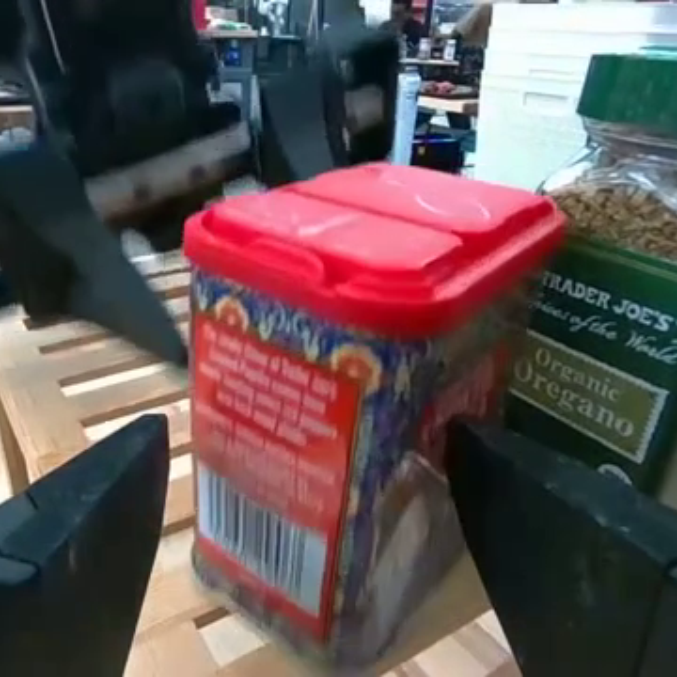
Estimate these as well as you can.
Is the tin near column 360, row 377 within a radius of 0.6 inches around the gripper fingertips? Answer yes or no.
no
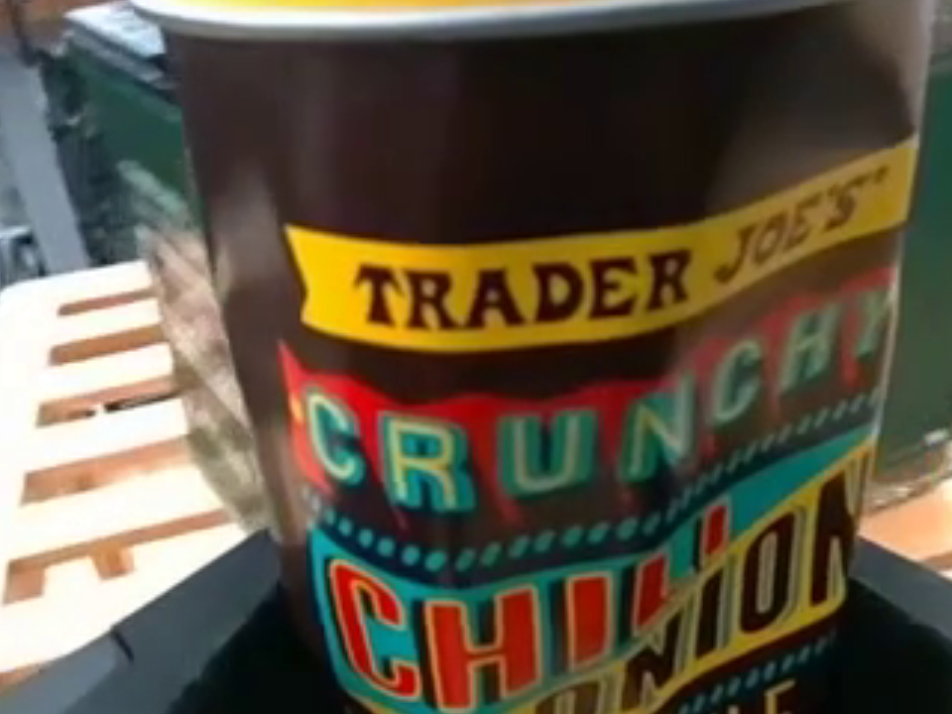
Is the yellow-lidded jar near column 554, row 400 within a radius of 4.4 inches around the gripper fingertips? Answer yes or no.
yes
